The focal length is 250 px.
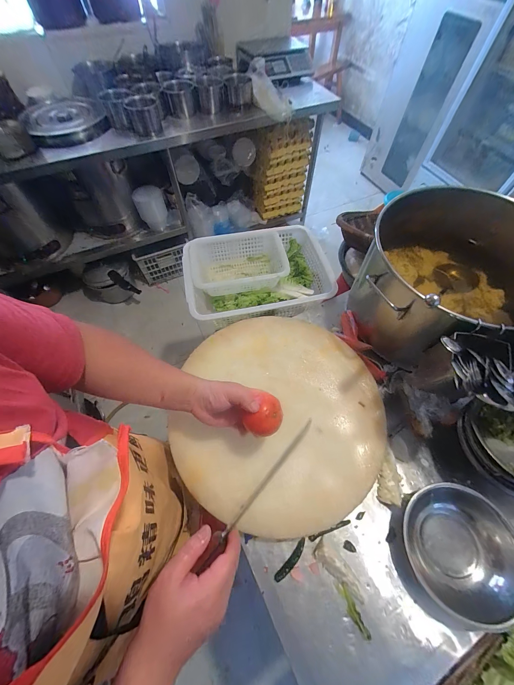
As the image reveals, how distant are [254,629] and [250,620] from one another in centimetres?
2.7

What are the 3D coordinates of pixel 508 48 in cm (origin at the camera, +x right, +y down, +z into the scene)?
(116.7, -136.4, 117.4)

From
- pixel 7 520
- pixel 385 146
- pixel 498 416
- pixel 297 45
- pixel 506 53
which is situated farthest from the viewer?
pixel 385 146

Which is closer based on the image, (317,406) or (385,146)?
(317,406)

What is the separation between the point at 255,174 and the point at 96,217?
0.87 m

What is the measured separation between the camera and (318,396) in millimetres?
504

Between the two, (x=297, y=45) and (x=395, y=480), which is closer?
(x=395, y=480)

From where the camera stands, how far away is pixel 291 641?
36.4 cm

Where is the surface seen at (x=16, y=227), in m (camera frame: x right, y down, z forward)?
(-1.054, -0.506, 1.109)

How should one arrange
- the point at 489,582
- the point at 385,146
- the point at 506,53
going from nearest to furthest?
the point at 489,582 < the point at 506,53 < the point at 385,146

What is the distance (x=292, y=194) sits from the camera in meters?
1.61

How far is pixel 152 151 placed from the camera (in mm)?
1067

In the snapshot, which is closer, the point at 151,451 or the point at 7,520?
the point at 7,520

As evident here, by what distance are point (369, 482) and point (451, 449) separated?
18.9 cm

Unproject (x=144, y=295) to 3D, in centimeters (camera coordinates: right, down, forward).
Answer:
(-72.8, -30.7, 164.3)

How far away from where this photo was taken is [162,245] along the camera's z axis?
1489 millimetres

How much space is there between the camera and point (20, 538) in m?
0.19

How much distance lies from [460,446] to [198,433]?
486 millimetres

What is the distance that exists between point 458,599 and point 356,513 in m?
0.16

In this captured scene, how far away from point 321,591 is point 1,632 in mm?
397

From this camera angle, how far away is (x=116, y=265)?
1.44 meters

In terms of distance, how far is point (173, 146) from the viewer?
1064 mm

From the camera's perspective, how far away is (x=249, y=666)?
0.84 metres
